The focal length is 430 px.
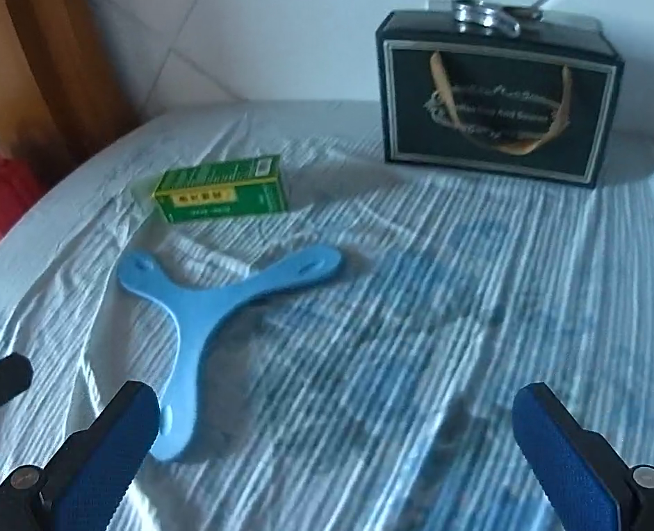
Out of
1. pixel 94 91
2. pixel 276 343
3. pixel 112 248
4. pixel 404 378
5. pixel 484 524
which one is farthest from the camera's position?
pixel 94 91

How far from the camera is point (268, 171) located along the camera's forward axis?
46.4 cm

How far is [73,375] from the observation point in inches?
14.59

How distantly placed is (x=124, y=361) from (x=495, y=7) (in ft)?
1.740

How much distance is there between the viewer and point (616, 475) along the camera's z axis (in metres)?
0.064

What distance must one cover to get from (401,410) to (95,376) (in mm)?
283

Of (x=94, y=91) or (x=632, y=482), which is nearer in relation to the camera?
(x=632, y=482)

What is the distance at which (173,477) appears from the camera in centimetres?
29.2

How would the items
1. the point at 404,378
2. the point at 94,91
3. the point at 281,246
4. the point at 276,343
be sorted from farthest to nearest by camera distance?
the point at 94,91 → the point at 281,246 → the point at 276,343 → the point at 404,378

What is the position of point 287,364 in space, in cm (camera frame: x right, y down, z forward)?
(-3.3, 8.3, 35.3)

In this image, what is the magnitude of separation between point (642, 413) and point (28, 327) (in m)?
0.642

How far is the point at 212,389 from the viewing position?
0.345 m

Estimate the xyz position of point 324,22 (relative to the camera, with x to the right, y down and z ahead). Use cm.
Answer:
(-0.6, -37.3, 58.4)

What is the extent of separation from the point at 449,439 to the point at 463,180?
12.36 inches

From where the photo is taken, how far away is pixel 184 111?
2.497 ft

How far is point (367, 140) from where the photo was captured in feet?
1.893

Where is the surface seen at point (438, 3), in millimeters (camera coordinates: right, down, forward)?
(155, -369, 506)

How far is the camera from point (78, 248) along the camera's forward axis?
516mm

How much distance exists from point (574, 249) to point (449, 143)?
190 millimetres

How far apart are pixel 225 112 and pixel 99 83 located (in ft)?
0.893

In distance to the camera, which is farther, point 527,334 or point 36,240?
point 36,240

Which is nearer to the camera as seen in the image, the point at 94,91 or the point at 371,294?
the point at 371,294

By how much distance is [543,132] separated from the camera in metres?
0.420
